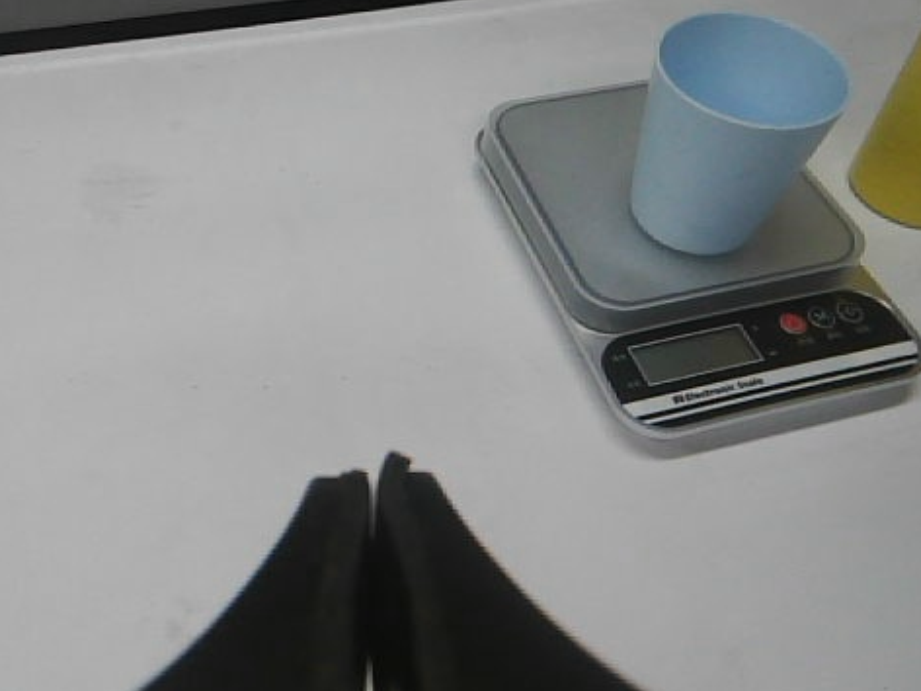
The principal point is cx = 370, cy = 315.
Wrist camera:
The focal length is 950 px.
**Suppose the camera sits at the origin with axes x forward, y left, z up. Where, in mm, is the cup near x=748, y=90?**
(419, -164, 98)

